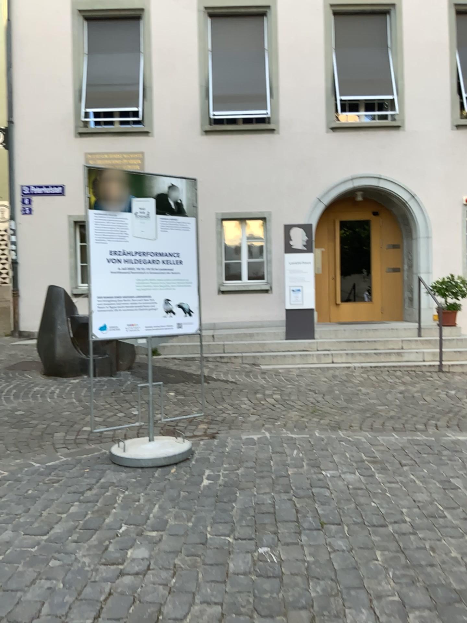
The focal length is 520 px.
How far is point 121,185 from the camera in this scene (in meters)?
4.02

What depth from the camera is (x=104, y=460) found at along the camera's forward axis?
388 centimetres

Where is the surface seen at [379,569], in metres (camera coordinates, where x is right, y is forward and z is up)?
(0.67, 2.38, -1.21)

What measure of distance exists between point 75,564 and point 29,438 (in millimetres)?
2271

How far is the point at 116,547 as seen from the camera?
2564 mm

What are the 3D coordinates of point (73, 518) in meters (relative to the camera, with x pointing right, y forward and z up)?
(-0.89, 2.89, -1.19)

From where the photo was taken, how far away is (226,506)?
10.1 feet

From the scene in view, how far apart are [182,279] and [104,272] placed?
0.64 meters

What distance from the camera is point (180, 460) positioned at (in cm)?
395

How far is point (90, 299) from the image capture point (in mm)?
3922

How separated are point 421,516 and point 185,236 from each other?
2626 mm

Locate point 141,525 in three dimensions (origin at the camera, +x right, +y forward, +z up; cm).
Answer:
(-49, 281, -120)

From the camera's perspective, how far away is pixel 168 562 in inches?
95.6

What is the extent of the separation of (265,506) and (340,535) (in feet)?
1.73

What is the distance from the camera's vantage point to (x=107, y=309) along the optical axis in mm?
3934

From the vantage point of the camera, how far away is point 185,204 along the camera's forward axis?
424cm

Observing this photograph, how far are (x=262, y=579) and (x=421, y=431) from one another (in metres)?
3.09
